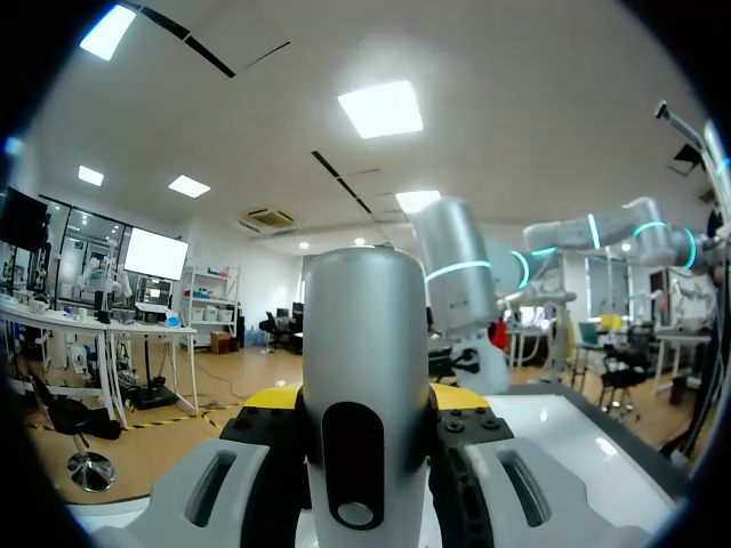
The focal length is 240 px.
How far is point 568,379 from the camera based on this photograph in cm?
213.9

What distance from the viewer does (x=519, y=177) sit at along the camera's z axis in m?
2.35

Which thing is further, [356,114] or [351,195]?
[351,195]

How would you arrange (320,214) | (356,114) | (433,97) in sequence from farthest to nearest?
(320,214) → (356,114) → (433,97)

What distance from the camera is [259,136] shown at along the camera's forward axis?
6.393 feet

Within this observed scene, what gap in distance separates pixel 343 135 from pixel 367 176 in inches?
31.37

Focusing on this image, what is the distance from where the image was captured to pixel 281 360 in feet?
13.35

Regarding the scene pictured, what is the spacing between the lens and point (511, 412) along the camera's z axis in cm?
45.9

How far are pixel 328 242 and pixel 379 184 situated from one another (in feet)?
8.19

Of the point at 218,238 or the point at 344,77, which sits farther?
the point at 218,238

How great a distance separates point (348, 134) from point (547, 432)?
8.198 feet

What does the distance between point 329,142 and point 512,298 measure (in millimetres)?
2183

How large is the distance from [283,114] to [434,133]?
1409mm

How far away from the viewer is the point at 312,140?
2109 mm

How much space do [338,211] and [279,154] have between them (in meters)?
1.66

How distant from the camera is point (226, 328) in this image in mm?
4337

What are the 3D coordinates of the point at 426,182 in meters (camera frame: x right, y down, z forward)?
(0.703, -1.280, 2.838)

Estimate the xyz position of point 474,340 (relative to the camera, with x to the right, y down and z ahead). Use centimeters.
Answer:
(13.1, 7.4, 28.3)

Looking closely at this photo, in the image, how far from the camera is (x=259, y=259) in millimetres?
5227

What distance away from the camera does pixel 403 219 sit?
13.394 feet

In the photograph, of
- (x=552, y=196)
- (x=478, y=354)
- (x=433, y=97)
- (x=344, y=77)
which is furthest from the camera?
(x=552, y=196)

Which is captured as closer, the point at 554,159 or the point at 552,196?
the point at 554,159

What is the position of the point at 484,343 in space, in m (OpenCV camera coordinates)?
(0.144, 0.077, 0.277)
